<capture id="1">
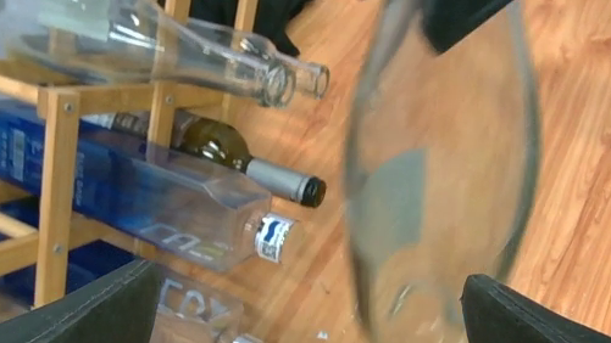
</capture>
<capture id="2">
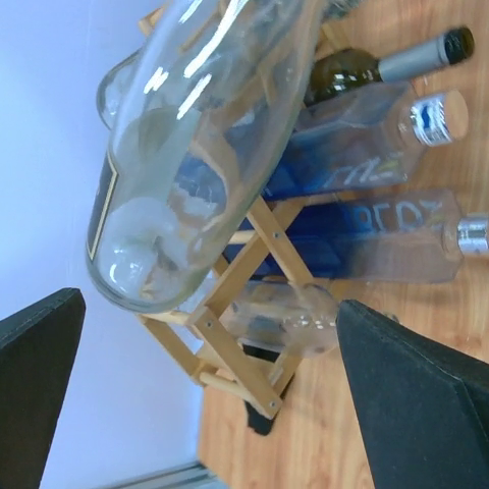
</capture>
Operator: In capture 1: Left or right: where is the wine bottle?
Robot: Left.
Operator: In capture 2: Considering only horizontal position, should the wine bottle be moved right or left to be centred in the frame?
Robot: Left.
